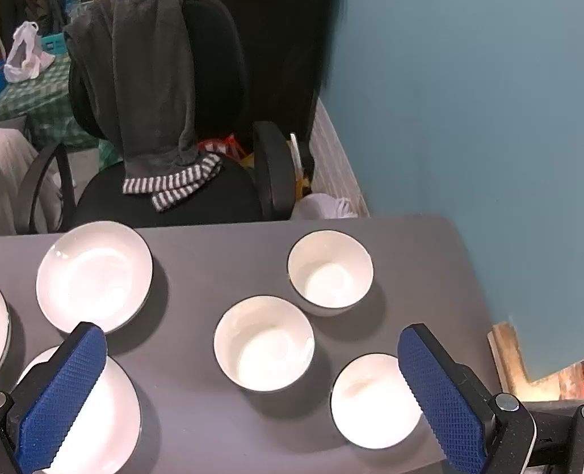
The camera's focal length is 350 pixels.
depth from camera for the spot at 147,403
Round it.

34 cm.

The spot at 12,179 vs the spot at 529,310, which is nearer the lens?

The spot at 529,310.

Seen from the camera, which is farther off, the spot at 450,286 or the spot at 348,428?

The spot at 450,286.

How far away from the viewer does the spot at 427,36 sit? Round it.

51 cm.

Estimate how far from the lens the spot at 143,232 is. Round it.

47 cm.

